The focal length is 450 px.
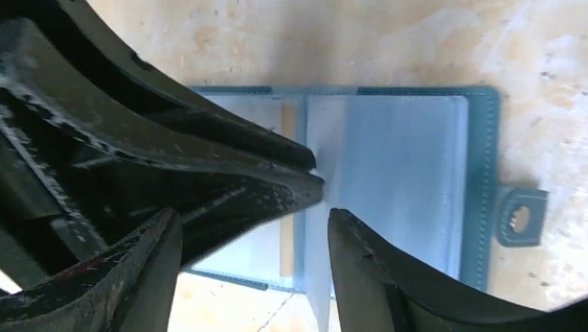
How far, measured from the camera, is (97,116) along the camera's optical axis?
112mm

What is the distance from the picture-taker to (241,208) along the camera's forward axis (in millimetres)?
168

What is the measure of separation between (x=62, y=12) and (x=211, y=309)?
0.184 meters

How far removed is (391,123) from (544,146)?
60mm

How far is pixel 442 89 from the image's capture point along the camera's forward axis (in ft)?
0.638

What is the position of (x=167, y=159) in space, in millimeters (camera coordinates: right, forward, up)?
(-36, 129, 2)

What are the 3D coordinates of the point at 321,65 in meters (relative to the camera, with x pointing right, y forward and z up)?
(0.013, 0.212, 0.047)

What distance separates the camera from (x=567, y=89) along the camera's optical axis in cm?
17.8

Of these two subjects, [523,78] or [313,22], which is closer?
[523,78]

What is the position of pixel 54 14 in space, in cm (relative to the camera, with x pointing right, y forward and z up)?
(-6.7, 12.1, 4.2)

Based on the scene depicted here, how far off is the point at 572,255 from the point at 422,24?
111 mm

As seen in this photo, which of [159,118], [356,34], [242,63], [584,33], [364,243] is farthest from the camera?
[242,63]

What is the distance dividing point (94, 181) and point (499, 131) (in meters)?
0.156

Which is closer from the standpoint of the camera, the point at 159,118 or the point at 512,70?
the point at 159,118

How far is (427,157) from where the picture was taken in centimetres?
19.8

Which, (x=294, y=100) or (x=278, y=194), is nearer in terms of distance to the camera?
(x=278, y=194)

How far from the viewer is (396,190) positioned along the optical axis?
20.2 cm

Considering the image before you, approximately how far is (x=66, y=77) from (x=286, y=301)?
16.7 centimetres

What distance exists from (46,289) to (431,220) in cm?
16.0

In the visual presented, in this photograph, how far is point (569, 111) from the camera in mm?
179

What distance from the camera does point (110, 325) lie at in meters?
0.079

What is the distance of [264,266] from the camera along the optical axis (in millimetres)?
237

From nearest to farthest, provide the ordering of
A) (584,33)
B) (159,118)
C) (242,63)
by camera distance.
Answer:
(159,118) → (584,33) → (242,63)
